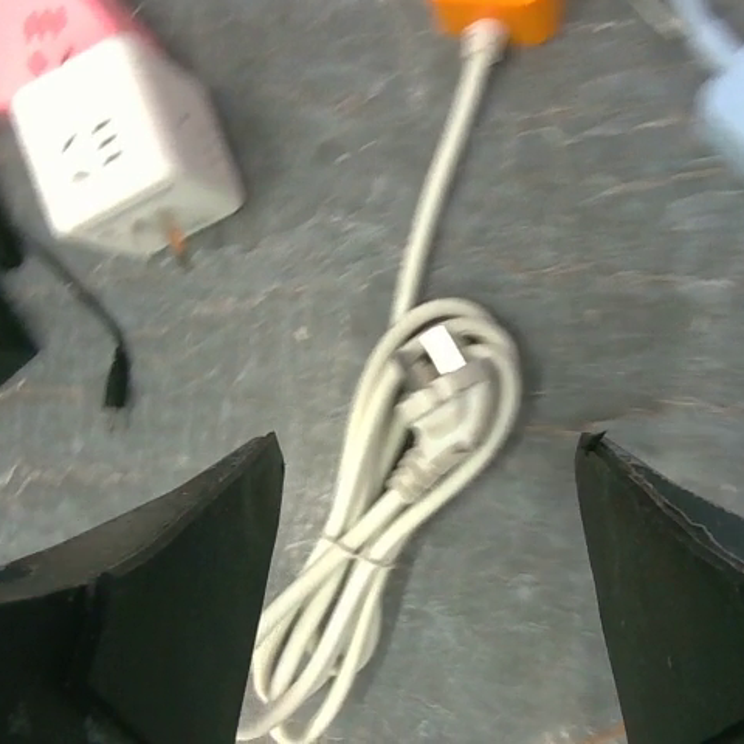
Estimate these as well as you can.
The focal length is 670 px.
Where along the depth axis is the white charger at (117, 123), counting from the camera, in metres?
0.235
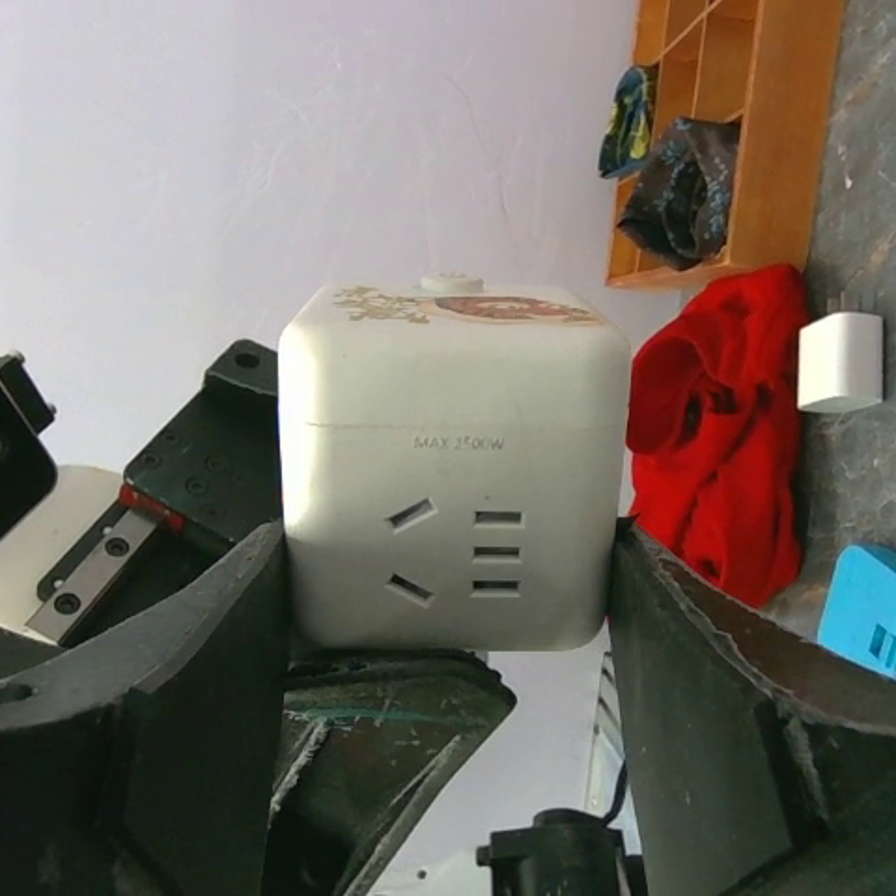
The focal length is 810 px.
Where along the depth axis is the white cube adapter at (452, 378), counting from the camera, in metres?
0.127
